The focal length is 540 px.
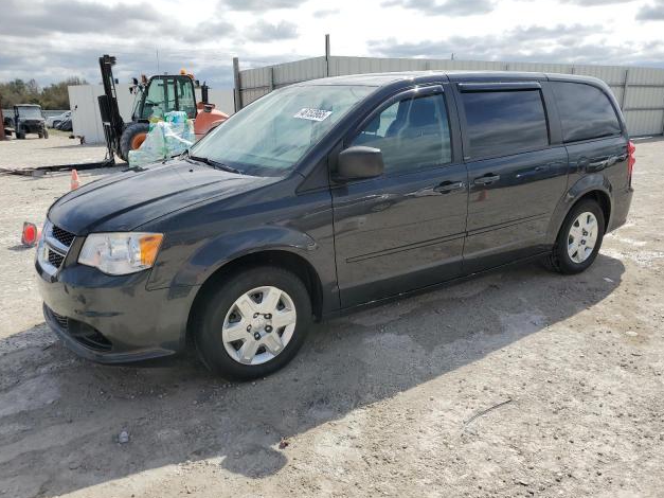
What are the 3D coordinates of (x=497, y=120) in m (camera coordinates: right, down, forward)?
(1.29, -1.00, 4.21)

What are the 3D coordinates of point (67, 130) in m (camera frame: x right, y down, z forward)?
(-19.09, -8.51, 38.90)

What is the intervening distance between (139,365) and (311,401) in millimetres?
985

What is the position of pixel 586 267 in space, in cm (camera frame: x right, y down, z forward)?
(244, 18, 519)

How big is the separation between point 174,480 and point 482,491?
1412mm

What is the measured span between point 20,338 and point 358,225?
2.59 metres

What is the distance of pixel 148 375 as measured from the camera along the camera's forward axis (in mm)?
3407

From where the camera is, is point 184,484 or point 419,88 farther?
point 419,88

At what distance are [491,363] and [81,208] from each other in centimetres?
275

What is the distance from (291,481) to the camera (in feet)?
8.21

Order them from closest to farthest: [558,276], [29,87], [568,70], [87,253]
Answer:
[87,253], [558,276], [568,70], [29,87]

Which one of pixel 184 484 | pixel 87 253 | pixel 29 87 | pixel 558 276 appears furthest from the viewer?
pixel 29 87

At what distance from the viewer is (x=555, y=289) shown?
15.8 feet

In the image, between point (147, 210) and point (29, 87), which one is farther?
point (29, 87)

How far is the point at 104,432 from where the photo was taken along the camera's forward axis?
9.36 ft

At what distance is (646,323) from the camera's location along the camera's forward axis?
13.7 ft

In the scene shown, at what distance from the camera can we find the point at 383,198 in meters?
3.55

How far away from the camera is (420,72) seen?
13.2 feet

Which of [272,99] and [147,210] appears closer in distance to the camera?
[147,210]

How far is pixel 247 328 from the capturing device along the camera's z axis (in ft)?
10.4

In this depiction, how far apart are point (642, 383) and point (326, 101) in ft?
9.01

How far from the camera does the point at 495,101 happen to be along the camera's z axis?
421 cm

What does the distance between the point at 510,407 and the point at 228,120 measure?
10.0 ft
